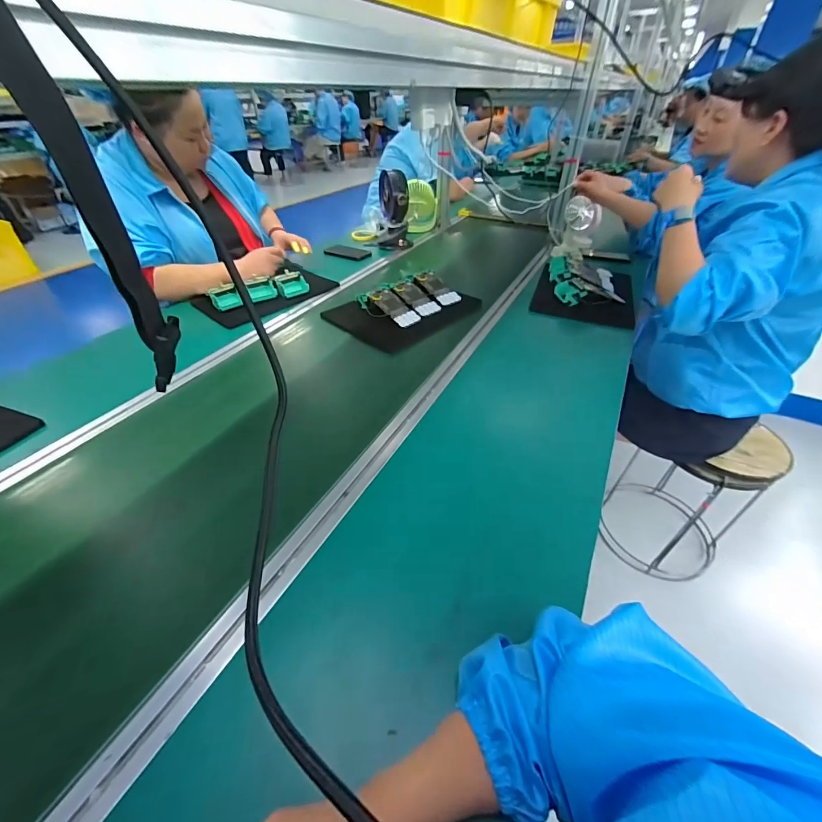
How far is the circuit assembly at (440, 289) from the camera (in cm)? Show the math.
Edge pixels: (418, 274), (455, 304)
Real size ≈ 13.1 cm
Size in pixels = sqrt((455 - 418)^2 + (304 - 274)^2) = 48 px
Focal length ≈ 370 px
Depth = focal length * real size / size in pixels = 370 * 13.1 / 48 = 101.0 cm
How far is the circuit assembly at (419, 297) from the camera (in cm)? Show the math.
Edge pixels: (398, 283), (433, 314)
Real size ≈ 12.1 cm
Size in pixels = sqrt((433 - 398)^2 + (314 - 283)^2) = 47 px
Depth = focal length * real size / size in pixels = 370 * 12.1 / 47 = 95.3 cm
